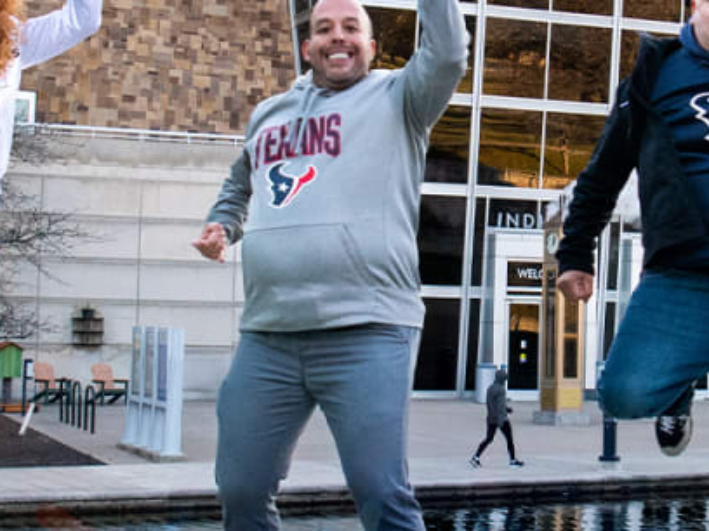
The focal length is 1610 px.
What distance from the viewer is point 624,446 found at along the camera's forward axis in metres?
17.1

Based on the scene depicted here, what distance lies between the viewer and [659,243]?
14.7 ft

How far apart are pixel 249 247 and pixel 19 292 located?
2145 centimetres

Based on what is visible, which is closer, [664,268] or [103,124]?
[664,268]

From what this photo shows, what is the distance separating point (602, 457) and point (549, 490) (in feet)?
6.09

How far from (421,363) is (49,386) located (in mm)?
5977

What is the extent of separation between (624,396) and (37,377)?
63.2 feet

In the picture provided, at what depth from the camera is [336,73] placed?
446 centimetres

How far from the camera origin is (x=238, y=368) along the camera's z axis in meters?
4.46

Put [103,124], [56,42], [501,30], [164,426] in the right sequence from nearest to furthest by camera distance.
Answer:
[56,42], [164,426], [501,30], [103,124]

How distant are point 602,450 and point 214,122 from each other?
1656 cm

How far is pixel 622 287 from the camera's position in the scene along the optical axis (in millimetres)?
21414

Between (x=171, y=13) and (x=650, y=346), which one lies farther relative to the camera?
(x=171, y=13)

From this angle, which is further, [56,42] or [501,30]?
[501,30]

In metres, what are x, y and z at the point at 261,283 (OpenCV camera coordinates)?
(-0.24, 0.05, 4.32)

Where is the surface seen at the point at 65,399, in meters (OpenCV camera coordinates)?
(-3.76, 1.77, 21.35)

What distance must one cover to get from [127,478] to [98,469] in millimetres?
875

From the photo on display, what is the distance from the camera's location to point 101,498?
38.3ft

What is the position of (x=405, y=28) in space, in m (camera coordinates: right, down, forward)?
(0.76, -3.43, 23.60)

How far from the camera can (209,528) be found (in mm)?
11149

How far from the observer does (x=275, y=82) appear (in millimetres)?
30861

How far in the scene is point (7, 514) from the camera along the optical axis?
451 inches

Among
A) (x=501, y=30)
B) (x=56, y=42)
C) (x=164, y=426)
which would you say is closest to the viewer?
(x=56, y=42)
